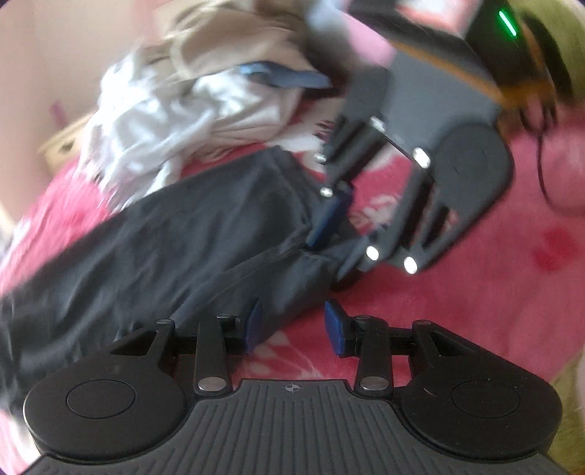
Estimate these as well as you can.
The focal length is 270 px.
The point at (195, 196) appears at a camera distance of 28.1 centimetres.
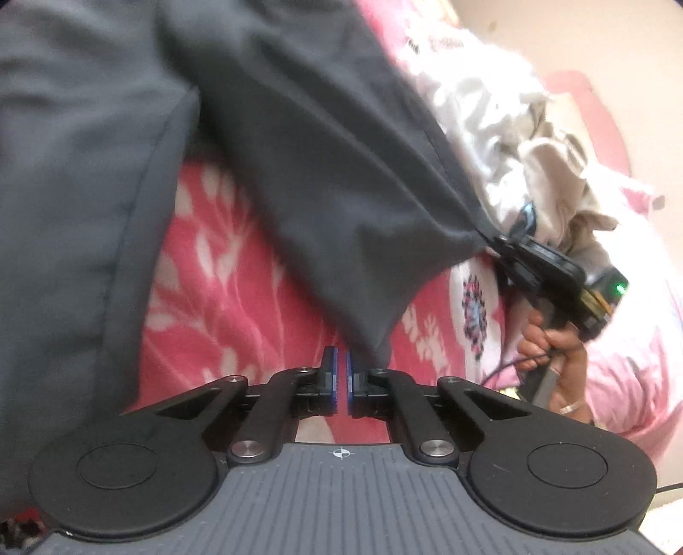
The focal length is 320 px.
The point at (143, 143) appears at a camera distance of 9.9 centimetres.
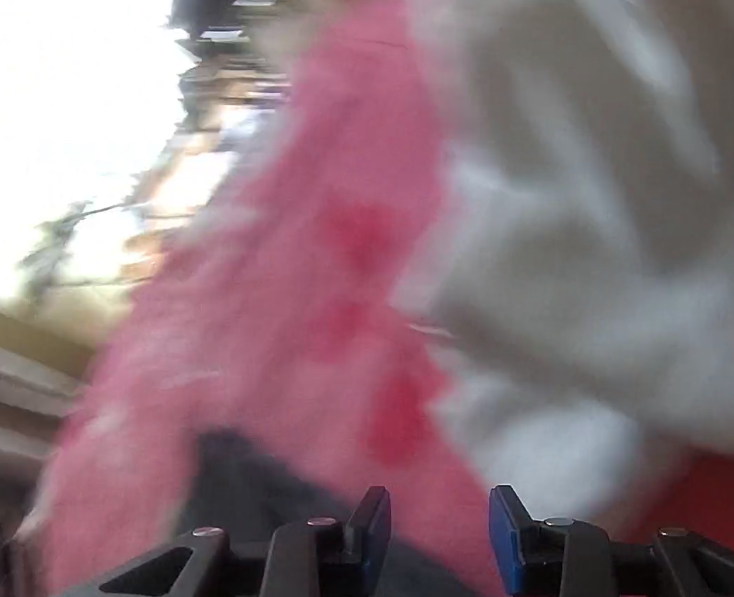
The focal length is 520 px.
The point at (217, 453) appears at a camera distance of 30.6 centimetres.
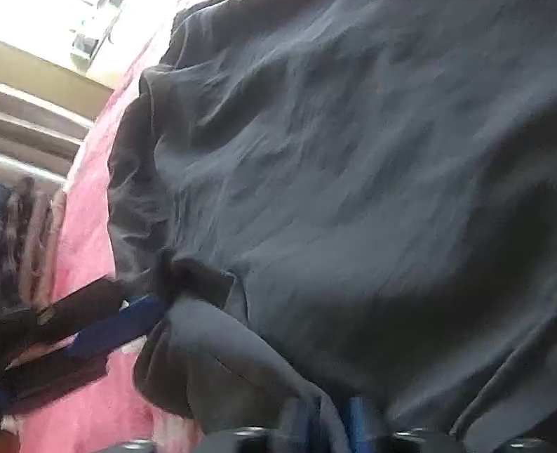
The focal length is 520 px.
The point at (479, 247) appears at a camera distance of 14.7 centimetres.
